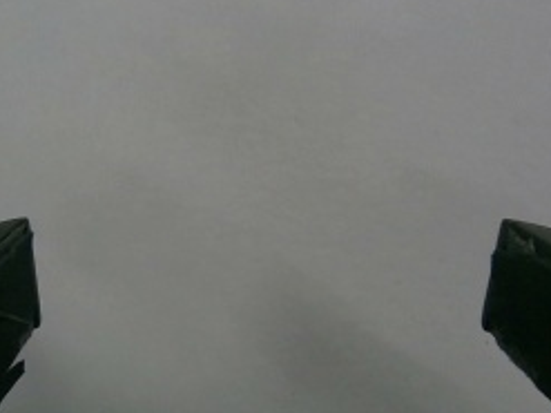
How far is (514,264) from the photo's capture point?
88mm

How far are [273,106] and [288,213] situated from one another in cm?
4.2

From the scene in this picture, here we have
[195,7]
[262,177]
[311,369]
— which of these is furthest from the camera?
[195,7]

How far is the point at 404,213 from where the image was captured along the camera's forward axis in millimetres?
163

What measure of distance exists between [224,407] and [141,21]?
148 mm

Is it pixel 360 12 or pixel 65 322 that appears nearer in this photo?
pixel 65 322

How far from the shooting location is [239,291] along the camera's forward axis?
0.15 metres

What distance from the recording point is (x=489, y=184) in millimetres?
168

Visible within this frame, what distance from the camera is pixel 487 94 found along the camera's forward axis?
0.596 ft

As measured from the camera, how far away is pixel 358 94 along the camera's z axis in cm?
18.0

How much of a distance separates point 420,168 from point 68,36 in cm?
14.4

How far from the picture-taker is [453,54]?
188 mm

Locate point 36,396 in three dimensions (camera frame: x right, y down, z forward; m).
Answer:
(-0.072, 0.057, 0.137)

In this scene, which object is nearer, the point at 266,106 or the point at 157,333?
the point at 157,333

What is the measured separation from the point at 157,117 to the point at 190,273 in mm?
60

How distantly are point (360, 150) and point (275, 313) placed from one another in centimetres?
6.3

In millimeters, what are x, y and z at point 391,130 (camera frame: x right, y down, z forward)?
(39, -26, 175)

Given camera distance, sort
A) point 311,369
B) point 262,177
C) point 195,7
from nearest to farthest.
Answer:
point 311,369 < point 262,177 < point 195,7

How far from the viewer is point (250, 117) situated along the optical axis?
0.576 ft

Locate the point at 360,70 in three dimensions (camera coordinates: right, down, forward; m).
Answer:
(0.030, -0.050, 0.184)

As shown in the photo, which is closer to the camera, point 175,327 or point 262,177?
point 175,327

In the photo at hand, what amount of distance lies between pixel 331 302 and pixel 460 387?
0.139ft

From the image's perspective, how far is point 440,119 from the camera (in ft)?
0.58
